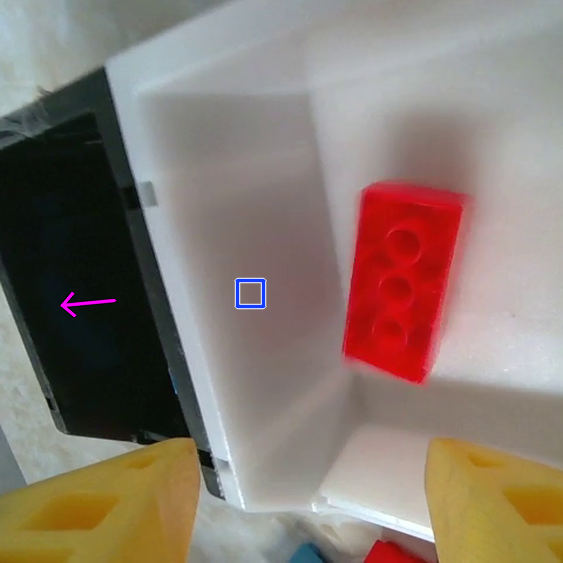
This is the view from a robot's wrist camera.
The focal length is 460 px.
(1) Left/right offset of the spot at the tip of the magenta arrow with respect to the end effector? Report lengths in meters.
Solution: left by 0.119
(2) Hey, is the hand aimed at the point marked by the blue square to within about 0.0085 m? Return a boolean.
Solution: False
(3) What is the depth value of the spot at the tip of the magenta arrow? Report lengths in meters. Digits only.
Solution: 0.222
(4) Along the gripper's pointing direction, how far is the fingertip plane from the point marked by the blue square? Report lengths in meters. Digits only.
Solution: 0.067
